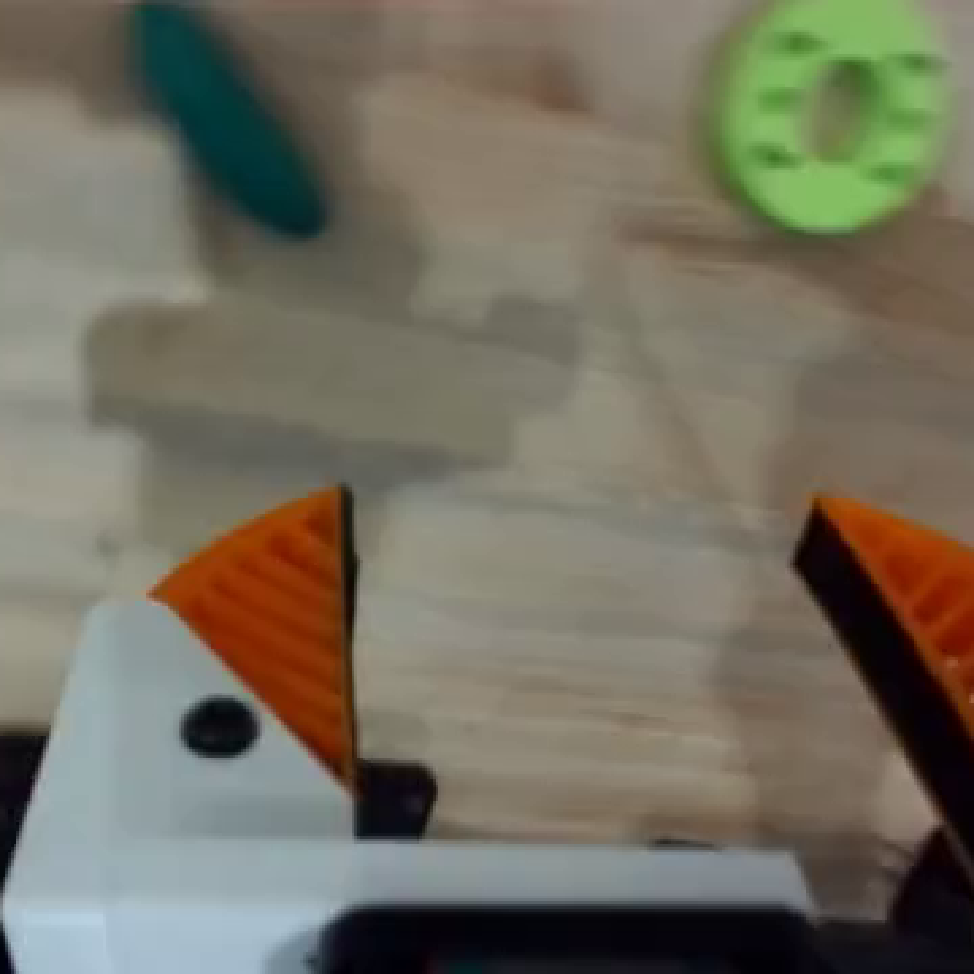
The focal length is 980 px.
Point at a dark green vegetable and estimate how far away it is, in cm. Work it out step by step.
Pixel: (223, 117)
Edge pixels: (187, 148), (259, 96)
Apparent span = sqrt((259 - 187)^2 + (148 - 96)^2) = 89 px
True span: about 3.1 cm
Depth = focal length * true span / apparent span = 980 * 3.1 / 89 = 34.1 cm
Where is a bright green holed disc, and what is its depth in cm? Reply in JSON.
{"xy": [831, 112], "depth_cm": 38.8}
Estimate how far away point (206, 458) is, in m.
0.38
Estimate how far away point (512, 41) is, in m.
0.36
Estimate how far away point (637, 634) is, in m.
0.45
